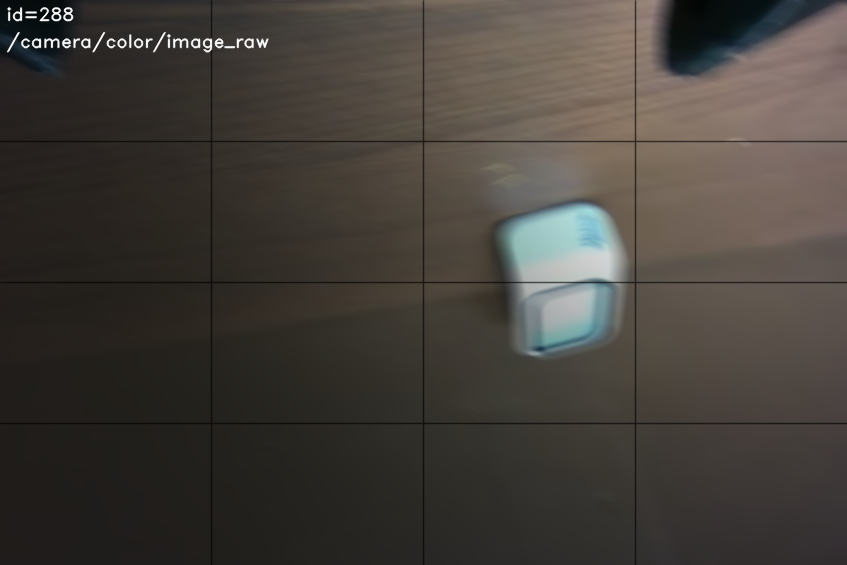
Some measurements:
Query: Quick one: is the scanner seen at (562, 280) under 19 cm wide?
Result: yes
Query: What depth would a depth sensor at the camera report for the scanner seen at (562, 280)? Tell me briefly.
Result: About 50.4 cm from the camera.
